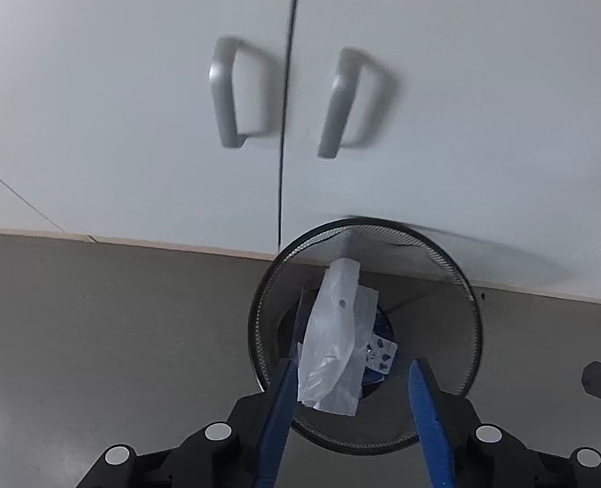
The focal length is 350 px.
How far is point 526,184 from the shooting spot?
24.6cm

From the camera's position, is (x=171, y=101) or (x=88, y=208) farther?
(x=88, y=208)

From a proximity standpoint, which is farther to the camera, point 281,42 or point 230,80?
point 230,80

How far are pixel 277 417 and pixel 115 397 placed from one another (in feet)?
1.879

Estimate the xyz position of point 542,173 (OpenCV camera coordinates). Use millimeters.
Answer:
(190, -64, 223)

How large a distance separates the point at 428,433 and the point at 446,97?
0.181m

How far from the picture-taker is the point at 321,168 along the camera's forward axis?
0.283m

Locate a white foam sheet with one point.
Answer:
[332,341]

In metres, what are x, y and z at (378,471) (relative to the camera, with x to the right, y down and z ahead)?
(0.125, 0.393, 0.490)

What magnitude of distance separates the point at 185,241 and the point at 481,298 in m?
0.549

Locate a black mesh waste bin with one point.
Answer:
(459, 303)

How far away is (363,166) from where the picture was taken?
27.2cm

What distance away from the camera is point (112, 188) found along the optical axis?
35.6 centimetres

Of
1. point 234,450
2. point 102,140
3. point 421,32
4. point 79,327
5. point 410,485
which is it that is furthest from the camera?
point 79,327

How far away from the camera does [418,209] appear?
12.91 inches

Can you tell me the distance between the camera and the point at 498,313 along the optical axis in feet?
1.943

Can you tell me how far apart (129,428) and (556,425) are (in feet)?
2.853

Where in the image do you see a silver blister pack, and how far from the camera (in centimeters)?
(381, 354), 48.7 centimeters

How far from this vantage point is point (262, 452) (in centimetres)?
7.4

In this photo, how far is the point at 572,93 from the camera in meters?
0.141
